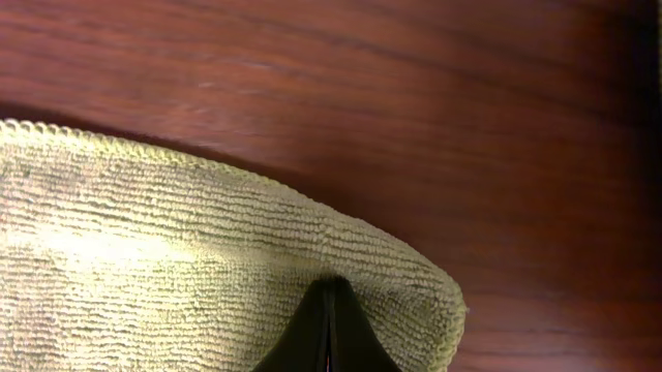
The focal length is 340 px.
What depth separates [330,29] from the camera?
96mm

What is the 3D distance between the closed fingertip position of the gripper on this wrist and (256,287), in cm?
2.1

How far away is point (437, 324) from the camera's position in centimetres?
9.7

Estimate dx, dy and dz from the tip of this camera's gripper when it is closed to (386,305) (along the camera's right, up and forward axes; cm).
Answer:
(1.7, 0.0, 0.1)

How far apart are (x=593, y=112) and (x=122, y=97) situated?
14.0 centimetres

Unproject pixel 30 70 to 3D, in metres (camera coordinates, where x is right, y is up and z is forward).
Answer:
(-0.081, 0.031, 0.091)

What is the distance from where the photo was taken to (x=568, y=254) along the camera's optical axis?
0.343 ft

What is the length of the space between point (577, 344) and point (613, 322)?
0.045 ft

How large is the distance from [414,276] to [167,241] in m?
0.070

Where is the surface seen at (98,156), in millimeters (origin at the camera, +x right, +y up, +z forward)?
(-63, 8, 92)

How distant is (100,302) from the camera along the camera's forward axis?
3.77 inches

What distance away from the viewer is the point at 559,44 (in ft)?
0.333

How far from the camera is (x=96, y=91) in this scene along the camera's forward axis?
9.3 cm

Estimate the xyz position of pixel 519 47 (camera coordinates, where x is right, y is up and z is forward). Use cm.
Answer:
(5.8, 4.2, 10.1)

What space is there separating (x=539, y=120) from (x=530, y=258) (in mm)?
43

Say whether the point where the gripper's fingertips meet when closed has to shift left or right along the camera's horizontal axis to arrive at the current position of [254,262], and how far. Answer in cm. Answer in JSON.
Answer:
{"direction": "left", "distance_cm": 2.1}

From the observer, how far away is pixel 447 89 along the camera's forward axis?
0.327 feet

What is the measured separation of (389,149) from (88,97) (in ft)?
0.283

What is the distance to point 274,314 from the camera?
3.85 inches

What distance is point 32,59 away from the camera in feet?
0.299

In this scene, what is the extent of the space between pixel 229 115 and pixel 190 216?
0.030 m
